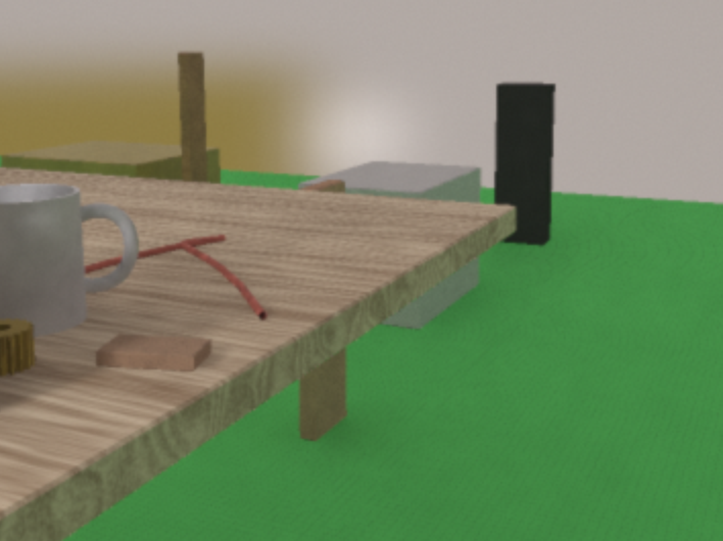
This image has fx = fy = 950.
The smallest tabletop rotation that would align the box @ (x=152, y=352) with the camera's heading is 81 degrees.
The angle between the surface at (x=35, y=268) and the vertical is 0 degrees.
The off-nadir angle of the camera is 76 degrees.
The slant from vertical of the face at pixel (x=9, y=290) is 0 degrees.
